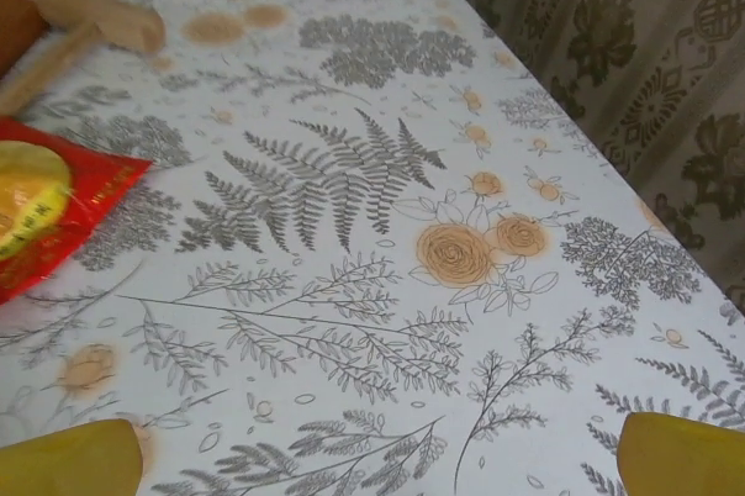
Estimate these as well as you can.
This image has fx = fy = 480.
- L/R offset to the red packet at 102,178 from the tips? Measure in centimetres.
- About 13.3 cm to the left.
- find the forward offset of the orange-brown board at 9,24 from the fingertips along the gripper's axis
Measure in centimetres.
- 24.9 cm more.
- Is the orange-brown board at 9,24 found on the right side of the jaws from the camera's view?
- No
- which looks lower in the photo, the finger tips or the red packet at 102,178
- In the photo, the finger tips appear lower than the red packet at 102,178.
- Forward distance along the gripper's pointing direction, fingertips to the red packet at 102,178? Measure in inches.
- Looks like 6.3 in.
